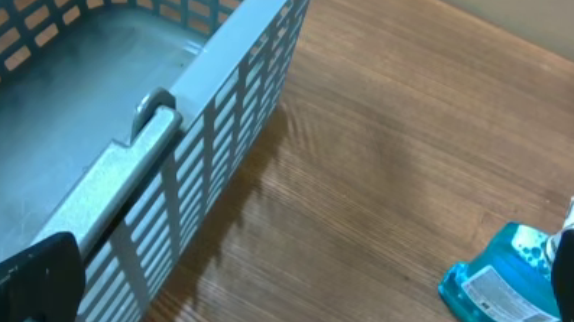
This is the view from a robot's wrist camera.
| fingertips to the blue bottle along approach axis | 17.6 cm. |
| lateral correction for the blue bottle | Right. |
